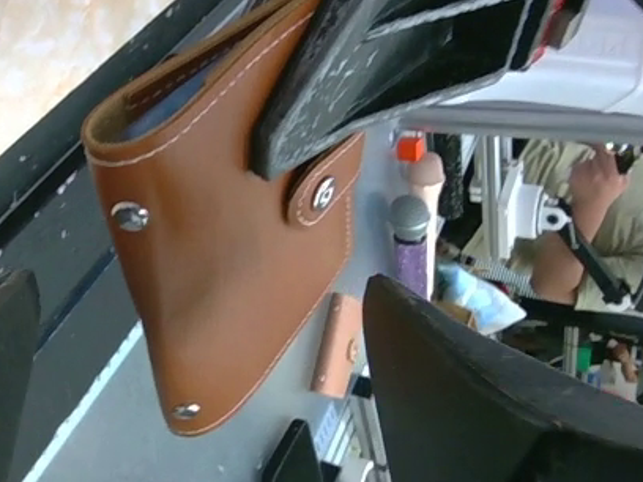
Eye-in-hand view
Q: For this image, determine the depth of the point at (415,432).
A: 117 millimetres.
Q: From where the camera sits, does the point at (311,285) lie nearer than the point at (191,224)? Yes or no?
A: No.
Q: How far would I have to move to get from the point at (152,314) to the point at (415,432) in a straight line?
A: 58 millimetres.
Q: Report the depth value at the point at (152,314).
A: 140 millimetres.
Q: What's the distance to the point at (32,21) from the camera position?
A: 323 millimetres.
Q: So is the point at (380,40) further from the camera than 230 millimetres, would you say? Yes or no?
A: No.
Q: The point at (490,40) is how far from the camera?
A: 179 millimetres.
